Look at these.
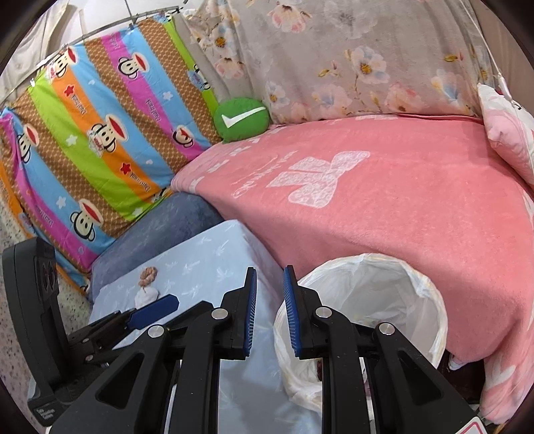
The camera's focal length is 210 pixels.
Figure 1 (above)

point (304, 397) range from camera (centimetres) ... 17.6
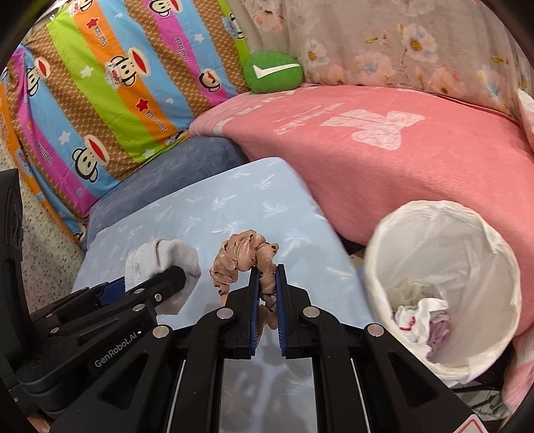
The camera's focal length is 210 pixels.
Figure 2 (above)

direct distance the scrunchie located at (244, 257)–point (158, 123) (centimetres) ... 102.1
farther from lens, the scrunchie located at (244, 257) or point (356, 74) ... point (356, 74)
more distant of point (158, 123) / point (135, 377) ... point (158, 123)
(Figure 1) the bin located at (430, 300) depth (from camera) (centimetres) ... 21.0
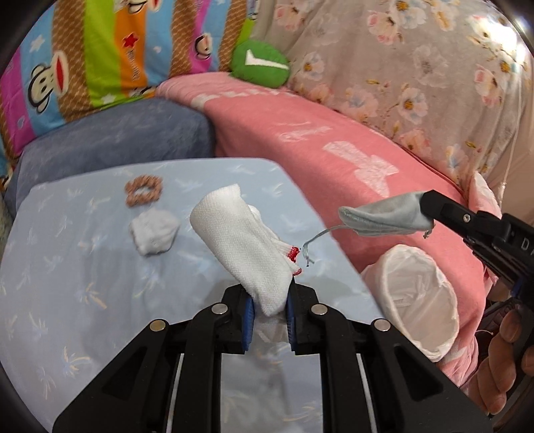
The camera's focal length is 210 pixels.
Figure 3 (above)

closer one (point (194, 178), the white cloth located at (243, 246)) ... white cloth located at (243, 246)
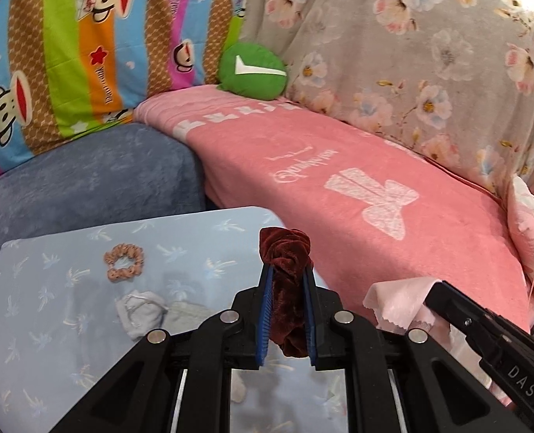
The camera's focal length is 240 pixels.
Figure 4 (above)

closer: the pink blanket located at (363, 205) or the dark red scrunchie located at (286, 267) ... dark red scrunchie
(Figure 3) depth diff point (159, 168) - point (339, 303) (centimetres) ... 10.0
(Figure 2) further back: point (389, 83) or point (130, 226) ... point (389, 83)
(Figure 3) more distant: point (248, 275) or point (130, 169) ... point (130, 169)
